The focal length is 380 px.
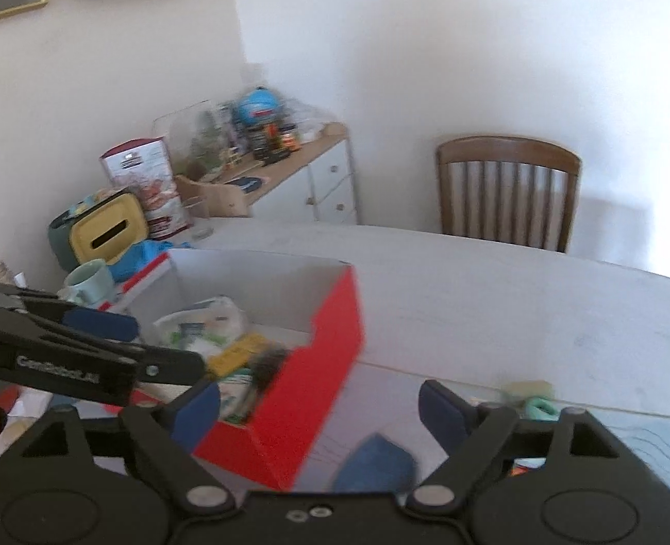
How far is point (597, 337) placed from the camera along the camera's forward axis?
0.391 meters

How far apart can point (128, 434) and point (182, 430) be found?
22 millimetres

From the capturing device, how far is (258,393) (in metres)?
0.382

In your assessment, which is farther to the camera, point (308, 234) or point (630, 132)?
point (630, 132)

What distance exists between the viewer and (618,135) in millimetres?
900

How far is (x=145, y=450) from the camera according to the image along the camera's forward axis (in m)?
0.064

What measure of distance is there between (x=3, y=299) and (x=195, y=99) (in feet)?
3.706

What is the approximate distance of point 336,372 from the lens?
380mm

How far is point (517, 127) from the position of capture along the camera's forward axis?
3.443 ft

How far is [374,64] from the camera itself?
112.5 cm

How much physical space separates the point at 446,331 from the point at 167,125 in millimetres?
866

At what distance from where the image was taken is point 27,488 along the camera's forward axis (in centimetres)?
4.2

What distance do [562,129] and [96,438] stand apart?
1.289 meters

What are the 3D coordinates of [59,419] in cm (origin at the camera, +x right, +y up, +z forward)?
(-6.6, -3.5, 7.0)

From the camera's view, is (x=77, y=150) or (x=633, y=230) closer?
(x=77, y=150)

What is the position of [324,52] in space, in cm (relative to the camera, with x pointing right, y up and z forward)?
(-2.8, 75.1, 116.0)

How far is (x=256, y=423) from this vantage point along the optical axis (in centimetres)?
25.0

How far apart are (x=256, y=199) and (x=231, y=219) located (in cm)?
8.0

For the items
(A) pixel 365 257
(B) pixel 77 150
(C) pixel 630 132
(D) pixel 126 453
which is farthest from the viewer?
(C) pixel 630 132

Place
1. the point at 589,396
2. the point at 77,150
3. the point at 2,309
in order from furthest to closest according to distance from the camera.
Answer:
the point at 77,150
the point at 589,396
the point at 2,309

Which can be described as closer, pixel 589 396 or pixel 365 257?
pixel 589 396

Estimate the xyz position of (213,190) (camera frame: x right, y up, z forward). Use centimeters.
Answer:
(-28.1, 19.4, 84.9)

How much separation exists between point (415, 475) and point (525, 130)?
43.60 inches
